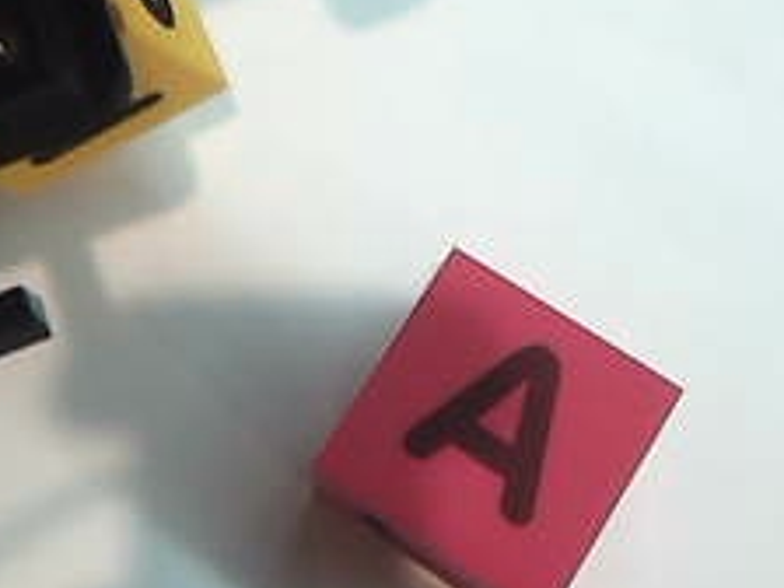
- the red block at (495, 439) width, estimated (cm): 4.9
